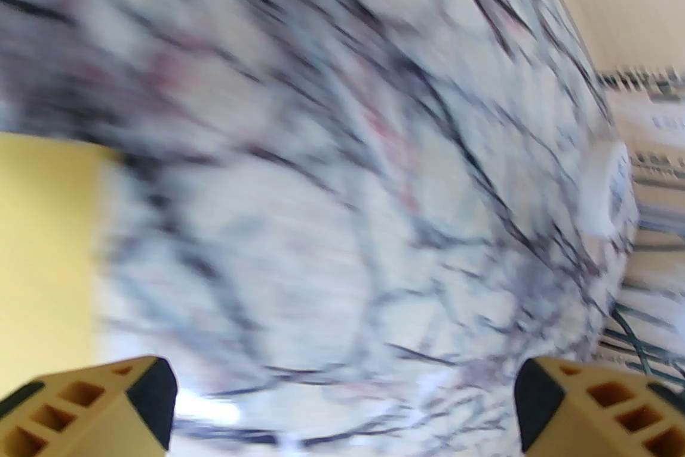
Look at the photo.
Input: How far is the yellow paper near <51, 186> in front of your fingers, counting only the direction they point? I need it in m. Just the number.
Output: 0.052
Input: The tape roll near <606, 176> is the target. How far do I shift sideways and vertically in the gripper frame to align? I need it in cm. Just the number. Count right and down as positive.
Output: [29.6, 6.9]
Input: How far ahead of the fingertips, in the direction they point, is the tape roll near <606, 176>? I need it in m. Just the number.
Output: 0.252
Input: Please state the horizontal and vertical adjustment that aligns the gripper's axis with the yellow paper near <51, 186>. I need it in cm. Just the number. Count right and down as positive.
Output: [-10.6, -2.8]
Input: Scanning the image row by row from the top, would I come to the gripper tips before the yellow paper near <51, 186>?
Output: no
